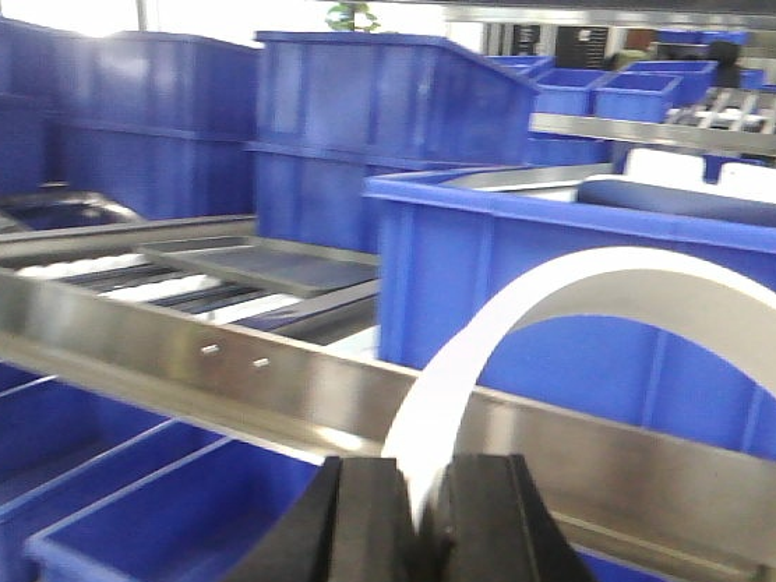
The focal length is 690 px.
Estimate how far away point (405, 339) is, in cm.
59.5
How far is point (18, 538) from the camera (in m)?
1.012
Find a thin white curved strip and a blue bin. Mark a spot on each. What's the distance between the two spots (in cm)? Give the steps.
Thin white curved strip: pixel (673, 292), depth: about 18.8 cm
Blue bin: pixel (401, 97), depth: about 96.2 cm
Difference in the image plane: about 29.6 cm
Depth difference = 96.2 - 18.8 = 77.4 cm
Straight-line distance = sqrt(difference in the image plane^2 + depth difference^2) = sqrt(29.6^2 + 77.4^2) = 82.9 cm
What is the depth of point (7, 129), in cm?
118.5
